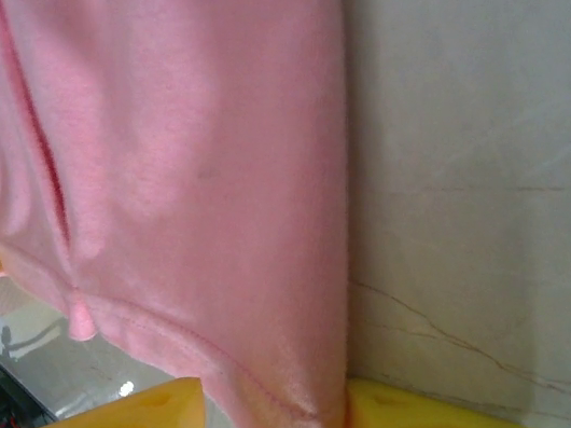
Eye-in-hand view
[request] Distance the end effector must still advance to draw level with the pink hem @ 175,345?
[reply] About 2.3 centimeters, forward only.
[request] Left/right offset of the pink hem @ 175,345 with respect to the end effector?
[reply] From here, 2.6 centimeters left.
